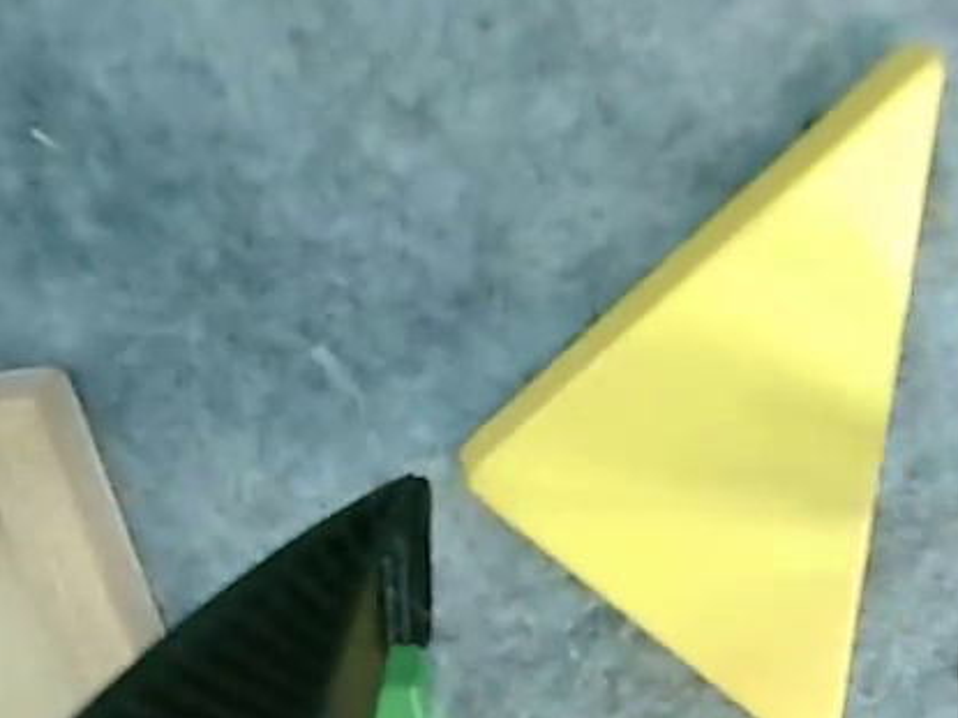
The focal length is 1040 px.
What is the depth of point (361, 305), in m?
0.13
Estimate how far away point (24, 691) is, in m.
0.15
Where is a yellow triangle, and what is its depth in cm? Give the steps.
Pixel: (756, 455)
Edges: (558, 357), (888, 410)
Apparent span = sqrt((888 - 558)^2 + (410 - 357)^2) = 334 px
Actual span: about 3.9 cm
Distance from the camera = focal length * actual span / apparent span = 1040 * 3.9 / 334 = 12.1 cm
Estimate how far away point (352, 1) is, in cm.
11.1
